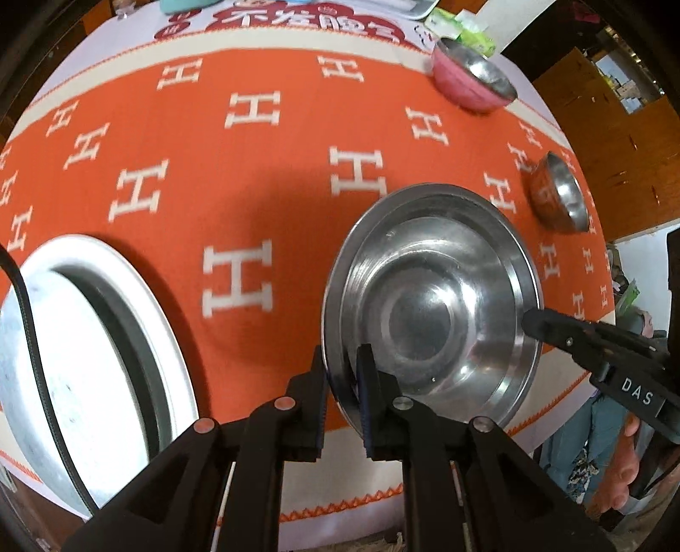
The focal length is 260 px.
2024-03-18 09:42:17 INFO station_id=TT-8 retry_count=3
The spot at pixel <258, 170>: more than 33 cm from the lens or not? No.
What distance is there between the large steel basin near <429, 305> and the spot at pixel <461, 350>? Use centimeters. 4.3 cm.
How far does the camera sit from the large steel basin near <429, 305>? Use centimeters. 16.7 cm.
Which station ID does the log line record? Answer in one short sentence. The station ID is TT-8.
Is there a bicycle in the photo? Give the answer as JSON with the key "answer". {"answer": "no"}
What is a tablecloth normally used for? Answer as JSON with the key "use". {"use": "covering and protecting a table"}
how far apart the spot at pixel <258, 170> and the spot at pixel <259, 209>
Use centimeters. 3.2 cm.
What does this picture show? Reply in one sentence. A black gripper reaches over a table covered with a patterned cloth, holding the rim of a shiny metal bowl, with other dishes nearby.
